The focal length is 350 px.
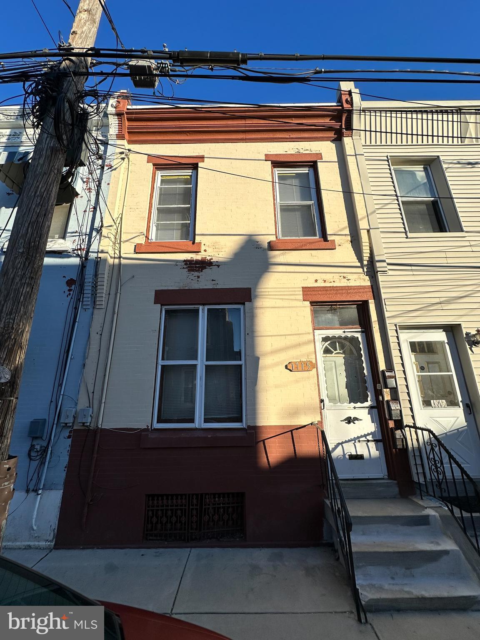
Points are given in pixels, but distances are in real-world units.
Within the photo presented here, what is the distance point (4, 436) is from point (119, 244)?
15.5 feet

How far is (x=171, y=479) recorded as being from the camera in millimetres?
5387

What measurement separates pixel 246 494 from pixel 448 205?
6.96m

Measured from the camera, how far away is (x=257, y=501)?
17.3 ft

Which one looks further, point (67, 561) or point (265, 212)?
point (265, 212)

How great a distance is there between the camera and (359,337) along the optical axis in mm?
6402

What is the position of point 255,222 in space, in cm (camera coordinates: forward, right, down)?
(707, 31, -196)

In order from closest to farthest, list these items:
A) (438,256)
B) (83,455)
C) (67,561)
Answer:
1. (67,561)
2. (83,455)
3. (438,256)

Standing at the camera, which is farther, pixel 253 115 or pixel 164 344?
pixel 253 115

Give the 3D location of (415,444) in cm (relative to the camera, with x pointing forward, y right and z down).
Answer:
(557, 276, 197)

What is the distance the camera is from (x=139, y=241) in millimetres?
6996

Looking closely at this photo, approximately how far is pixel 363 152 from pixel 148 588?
851 cm

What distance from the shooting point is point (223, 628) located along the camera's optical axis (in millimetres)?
3305

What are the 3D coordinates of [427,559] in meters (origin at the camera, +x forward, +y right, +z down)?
(3.98, 2.11, 2.70)

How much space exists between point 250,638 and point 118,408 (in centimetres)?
365

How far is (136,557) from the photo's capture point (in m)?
4.78

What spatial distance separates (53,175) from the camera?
157 inches

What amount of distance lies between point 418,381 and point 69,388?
235 inches

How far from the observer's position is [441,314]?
21.0 feet

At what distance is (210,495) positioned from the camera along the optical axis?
17.7ft

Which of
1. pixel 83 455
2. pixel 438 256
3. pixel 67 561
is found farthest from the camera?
pixel 438 256

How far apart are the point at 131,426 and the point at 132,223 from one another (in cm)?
398
